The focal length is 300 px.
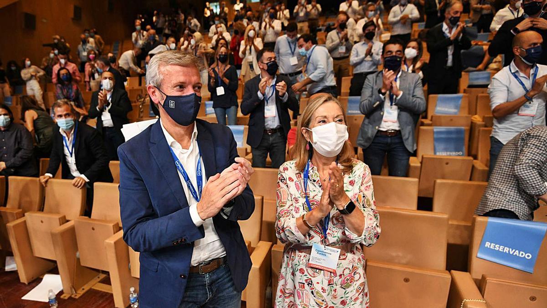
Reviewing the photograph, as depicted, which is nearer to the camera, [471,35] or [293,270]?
[293,270]

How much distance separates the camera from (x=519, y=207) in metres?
1.39

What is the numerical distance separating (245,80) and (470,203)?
140 inches

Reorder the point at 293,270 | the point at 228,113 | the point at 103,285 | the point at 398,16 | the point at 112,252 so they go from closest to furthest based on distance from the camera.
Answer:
1. the point at 293,270
2. the point at 112,252
3. the point at 103,285
4. the point at 228,113
5. the point at 398,16

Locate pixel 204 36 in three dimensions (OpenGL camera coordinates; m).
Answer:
(-2.16, 3.68, -9.48)

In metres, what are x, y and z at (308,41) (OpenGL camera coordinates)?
(0.34, 1.10, -2.96)

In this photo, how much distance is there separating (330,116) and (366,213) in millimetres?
384

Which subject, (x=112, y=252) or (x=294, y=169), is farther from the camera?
(x=112, y=252)

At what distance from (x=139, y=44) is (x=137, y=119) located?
360cm

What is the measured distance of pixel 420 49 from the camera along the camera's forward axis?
317 centimetres

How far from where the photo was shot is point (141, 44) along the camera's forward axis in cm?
705

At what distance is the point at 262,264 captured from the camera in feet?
4.67

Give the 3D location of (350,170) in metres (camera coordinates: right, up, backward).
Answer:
(0.29, -0.06, -1.14)

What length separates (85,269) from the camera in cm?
208

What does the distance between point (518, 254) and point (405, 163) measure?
0.84 m

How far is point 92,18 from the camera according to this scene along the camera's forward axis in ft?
32.3

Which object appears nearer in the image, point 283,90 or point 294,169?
point 294,169

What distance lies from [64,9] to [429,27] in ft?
32.0

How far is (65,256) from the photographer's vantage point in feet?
6.36

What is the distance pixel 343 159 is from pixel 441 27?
2.54 m

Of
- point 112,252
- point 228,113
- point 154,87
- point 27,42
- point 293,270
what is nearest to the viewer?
point 154,87

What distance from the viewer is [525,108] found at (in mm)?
1844

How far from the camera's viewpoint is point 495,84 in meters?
1.92
